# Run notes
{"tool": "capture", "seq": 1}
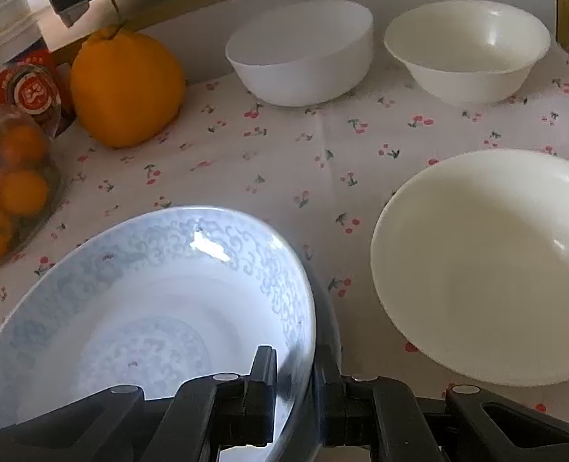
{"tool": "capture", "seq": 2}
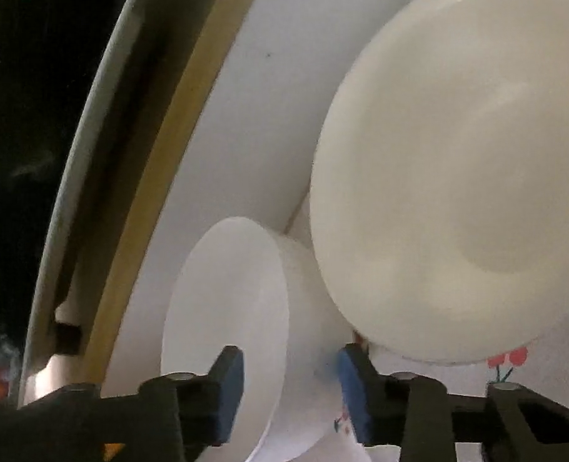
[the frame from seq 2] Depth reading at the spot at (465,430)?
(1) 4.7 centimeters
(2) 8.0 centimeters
(2) 8.0 centimeters
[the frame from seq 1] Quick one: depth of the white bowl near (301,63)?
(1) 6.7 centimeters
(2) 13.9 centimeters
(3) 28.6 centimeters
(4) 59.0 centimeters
(3) 28.6 centimeters
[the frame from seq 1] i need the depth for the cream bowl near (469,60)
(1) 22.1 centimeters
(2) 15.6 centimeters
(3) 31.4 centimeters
(3) 31.4 centimeters
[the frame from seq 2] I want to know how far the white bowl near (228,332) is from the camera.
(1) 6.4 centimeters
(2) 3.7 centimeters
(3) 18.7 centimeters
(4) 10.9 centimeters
(3) 18.7 centimeters
